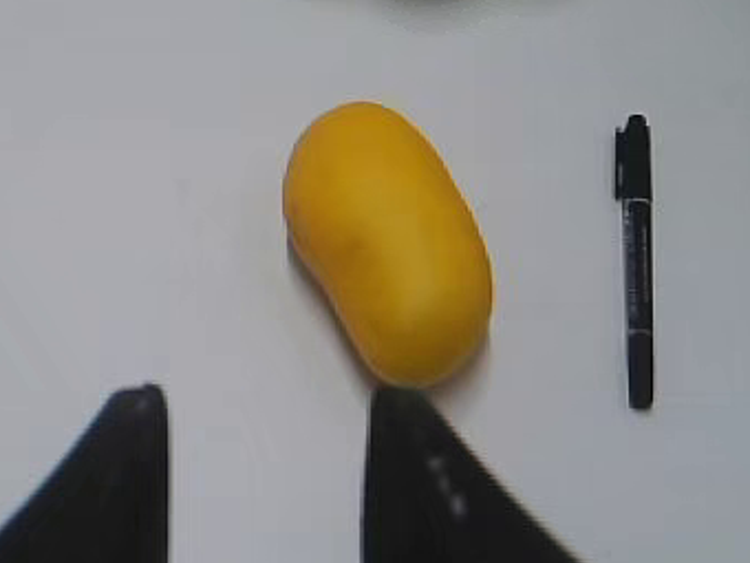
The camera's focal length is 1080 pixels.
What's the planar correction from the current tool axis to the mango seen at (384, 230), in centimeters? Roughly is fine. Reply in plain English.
The in-plane displacement from the gripper axis to the mango seen at (384, 230) amounts to 5 centimeters right and 8 centimeters down.
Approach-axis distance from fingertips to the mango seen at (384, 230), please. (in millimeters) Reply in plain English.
Depth-wise, along the approach, the mango seen at (384, 230) lies in front of the fingers by 246 millimeters.
